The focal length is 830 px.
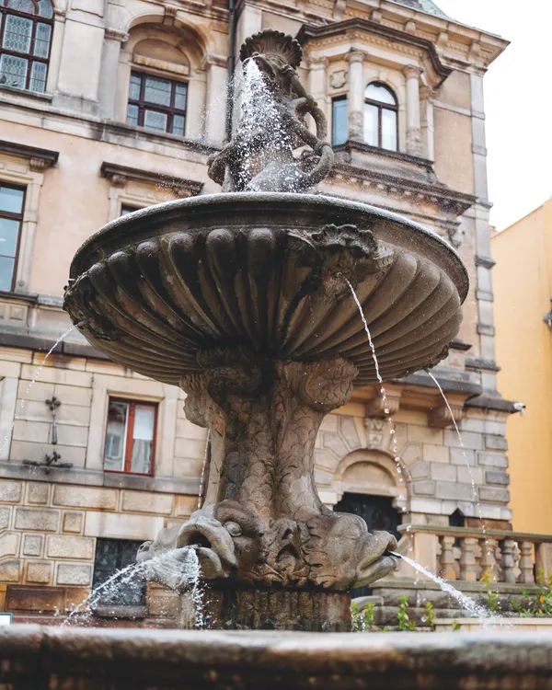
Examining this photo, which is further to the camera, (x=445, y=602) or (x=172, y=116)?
(x=172, y=116)

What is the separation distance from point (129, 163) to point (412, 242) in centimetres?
1056

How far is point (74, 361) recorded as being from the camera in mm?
12930

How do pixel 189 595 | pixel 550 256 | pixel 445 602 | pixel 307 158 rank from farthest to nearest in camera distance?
pixel 550 256, pixel 445 602, pixel 307 158, pixel 189 595

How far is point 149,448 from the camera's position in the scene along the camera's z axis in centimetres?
1328

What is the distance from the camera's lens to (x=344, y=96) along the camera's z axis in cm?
1638

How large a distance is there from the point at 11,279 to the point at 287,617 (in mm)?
9915

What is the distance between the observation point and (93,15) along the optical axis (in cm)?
1500

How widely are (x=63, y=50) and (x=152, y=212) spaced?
11425 millimetres

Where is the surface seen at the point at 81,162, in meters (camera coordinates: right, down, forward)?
(-3.29, -3.09, 14.09)

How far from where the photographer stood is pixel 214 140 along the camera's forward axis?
50.6ft

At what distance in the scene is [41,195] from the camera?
13664 millimetres

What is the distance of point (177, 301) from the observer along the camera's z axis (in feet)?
15.3

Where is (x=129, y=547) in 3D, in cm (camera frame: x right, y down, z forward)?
(-222, 307, 1261)

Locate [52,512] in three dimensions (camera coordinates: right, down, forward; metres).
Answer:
(-3.24, 2.44, 12.12)

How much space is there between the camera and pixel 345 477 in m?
14.6

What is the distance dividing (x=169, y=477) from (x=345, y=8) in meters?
10.3

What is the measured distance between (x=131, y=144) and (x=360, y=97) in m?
4.61

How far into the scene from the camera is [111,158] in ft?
47.1

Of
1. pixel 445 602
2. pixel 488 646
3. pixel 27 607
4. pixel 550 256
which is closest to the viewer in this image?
pixel 488 646

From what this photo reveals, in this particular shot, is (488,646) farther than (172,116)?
No

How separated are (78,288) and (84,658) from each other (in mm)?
3380
